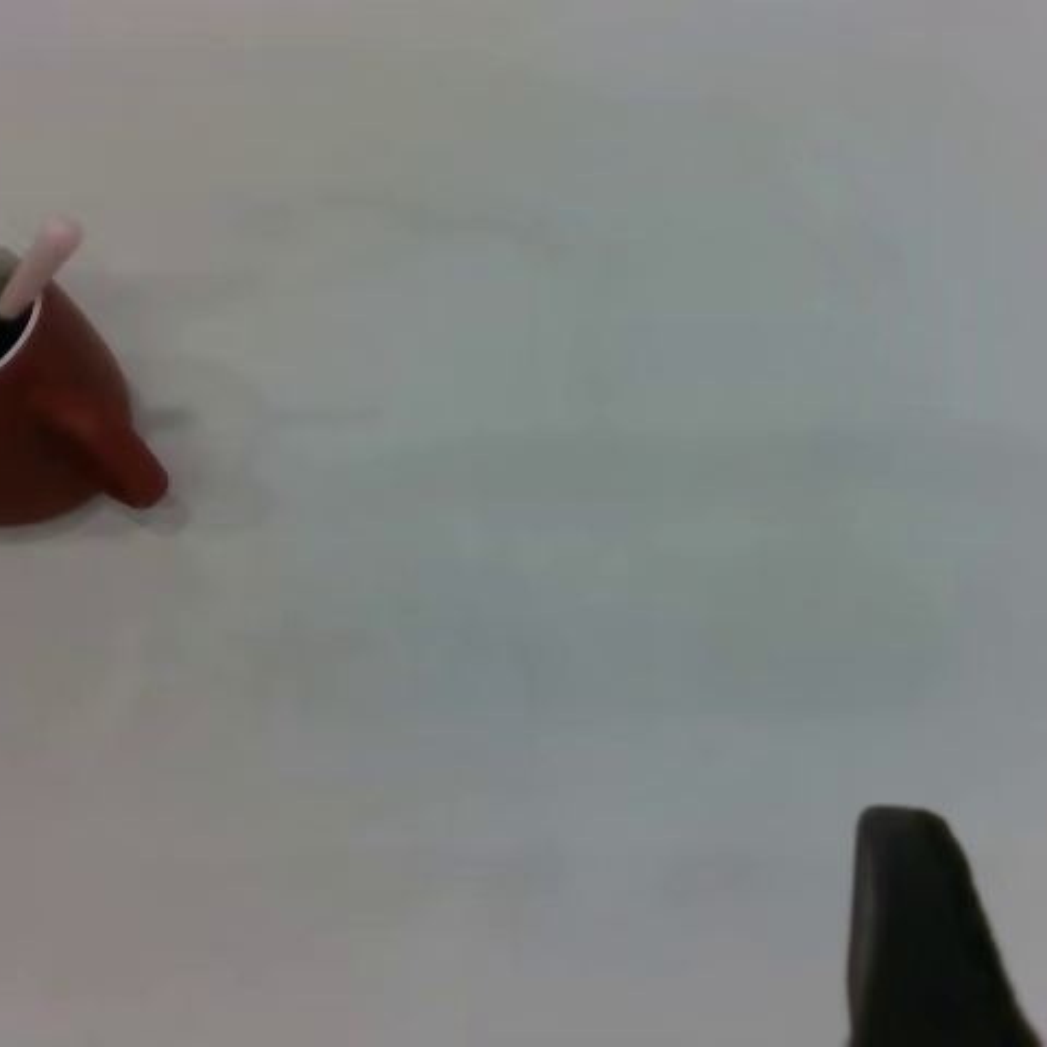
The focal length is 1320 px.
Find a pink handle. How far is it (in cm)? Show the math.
Pixel: (57, 238)
Edges: (0, 317), (72, 221)
Size in pixels = √((72 - 0)² + (317 - 221)²) = 120 px
Real size ≈ 4.4 cm
Distance = focal length × real size / size in pixels = 1320 × 4.4 / 120 = 48.4 cm
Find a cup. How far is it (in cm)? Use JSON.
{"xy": [33, 437], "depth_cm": 49.3}
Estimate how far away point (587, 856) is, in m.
0.474
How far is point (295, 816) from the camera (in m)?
0.482
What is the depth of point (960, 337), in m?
0.587
